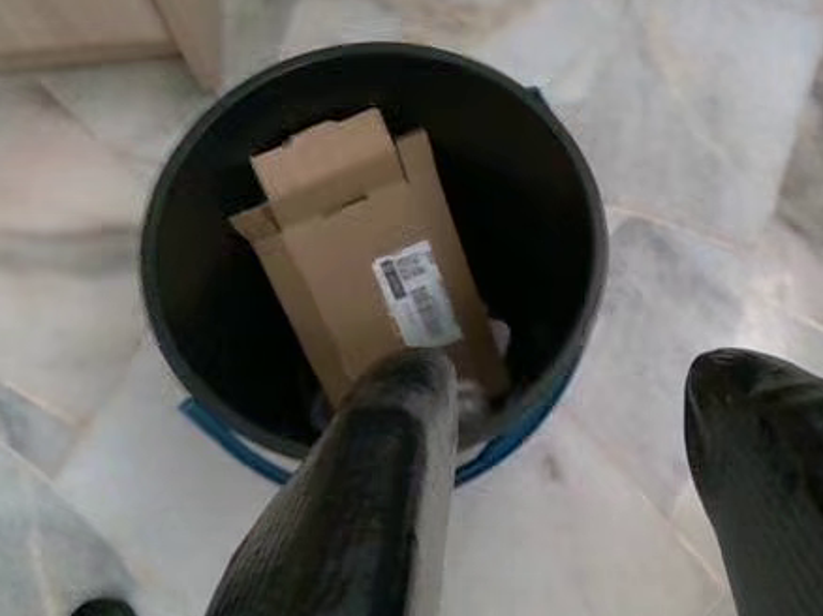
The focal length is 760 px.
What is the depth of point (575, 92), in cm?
83.4
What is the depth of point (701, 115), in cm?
82.6
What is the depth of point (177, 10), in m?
0.717
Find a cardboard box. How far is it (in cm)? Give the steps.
Location: (352, 233)
Edge pixels: (282, 302), (458, 243)
Apparent size = √((458 - 282)² + (302 - 243)²) = 186 px
Physical size ≈ 14.7 cm
Depth = focal length × physical size / apparent size = 760 × 14.7 / 186 = 60.1 cm
